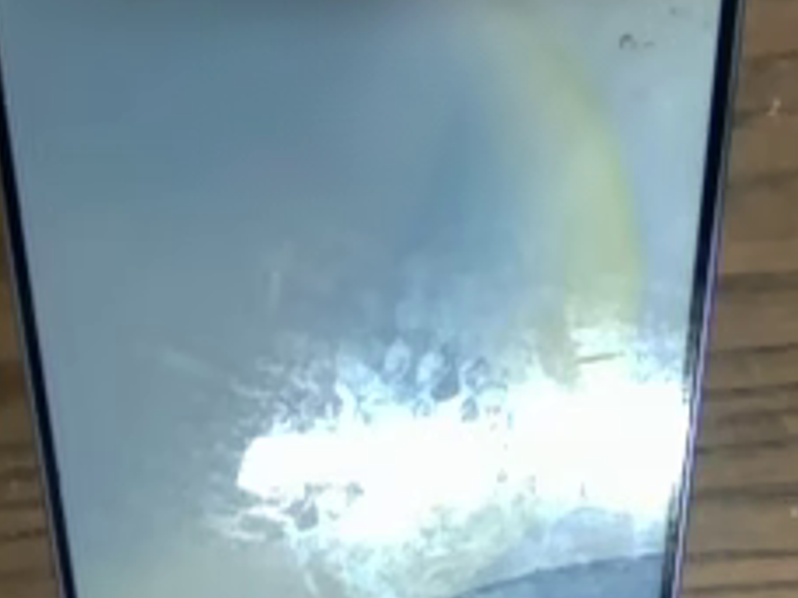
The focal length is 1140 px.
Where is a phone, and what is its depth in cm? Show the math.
Location: (365, 173)
Opposite edges: (8, 218), (722, 218)
Size in the image = 722 − 8 = 714 px
Real size ≈ 7.7 cm
Depth = focal length × real size ÷ size in the image = 1140 × 7.7 ÷ 714 = 12.3 cm
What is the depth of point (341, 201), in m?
0.121
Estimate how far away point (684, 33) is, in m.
0.114
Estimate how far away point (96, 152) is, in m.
0.118
